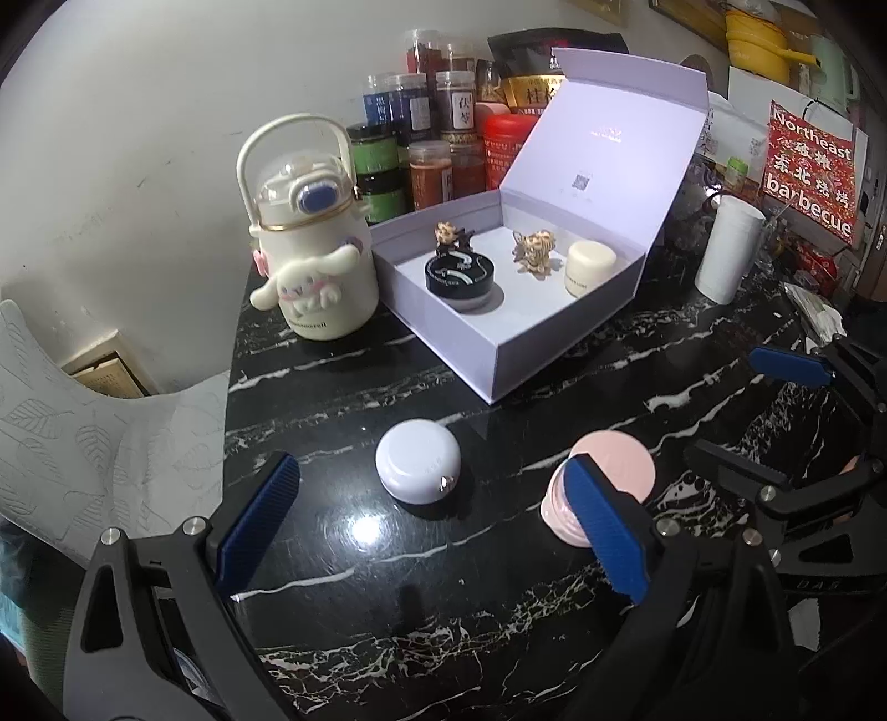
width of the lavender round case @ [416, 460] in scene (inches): 1.9
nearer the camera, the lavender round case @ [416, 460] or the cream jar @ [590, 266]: lavender round case
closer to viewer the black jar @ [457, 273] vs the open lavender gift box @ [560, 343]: open lavender gift box
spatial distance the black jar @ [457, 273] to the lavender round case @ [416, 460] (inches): 7.5
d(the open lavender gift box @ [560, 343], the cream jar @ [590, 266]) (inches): 3.7
